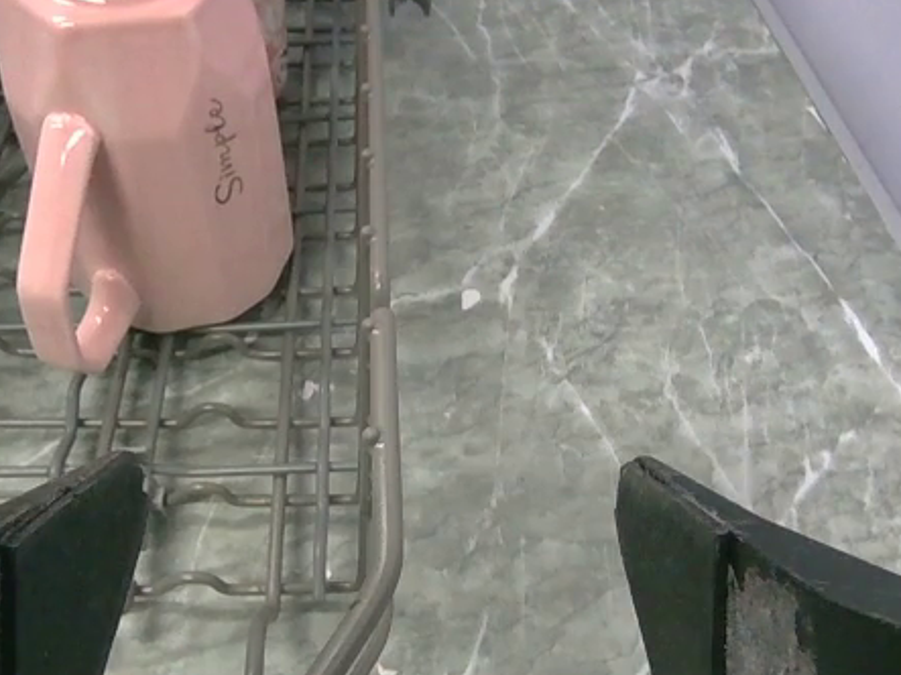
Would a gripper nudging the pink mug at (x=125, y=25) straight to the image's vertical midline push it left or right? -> right
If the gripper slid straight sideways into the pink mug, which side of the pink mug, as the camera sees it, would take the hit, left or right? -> right
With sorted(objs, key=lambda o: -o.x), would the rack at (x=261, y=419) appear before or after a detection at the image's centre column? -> after
